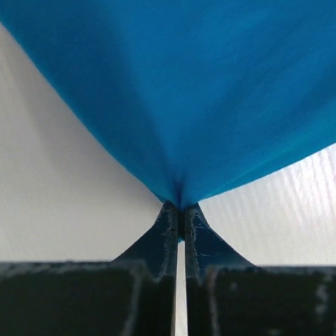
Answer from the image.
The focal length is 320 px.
[INFO] farther from lens, point (242, 70) or point (246, 231): Point (246, 231)
[INFO] the blue cloth @ (241, 89) z distance from camera: 5.1 in
[INFO] point (220, 270) z distance from camera: 1.3 in
[INFO] nearest to cam (point (139, 199)|point (201, 270)): Point (201, 270)
[INFO] range to point (295, 81): 5.0 in
[INFO] point (85, 43) range from camera: 5.0 in
